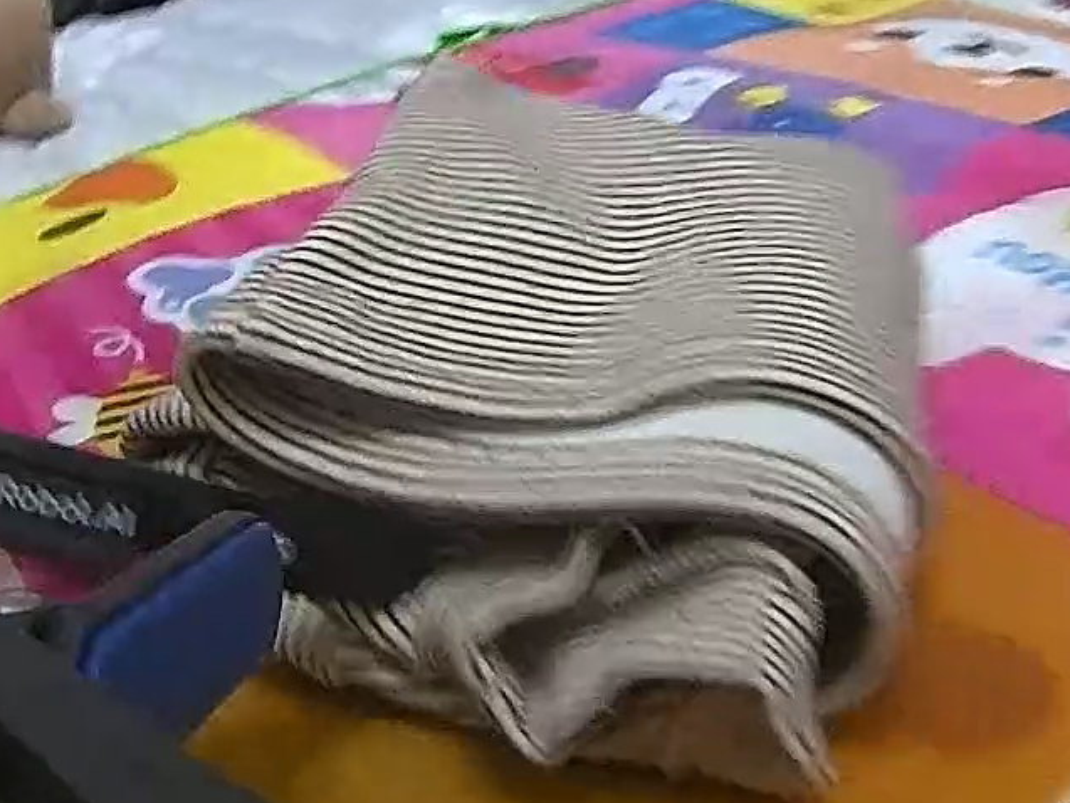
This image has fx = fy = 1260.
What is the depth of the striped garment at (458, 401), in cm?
23.9
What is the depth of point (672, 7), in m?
0.724
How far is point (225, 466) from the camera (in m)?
0.232
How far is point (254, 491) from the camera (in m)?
0.223
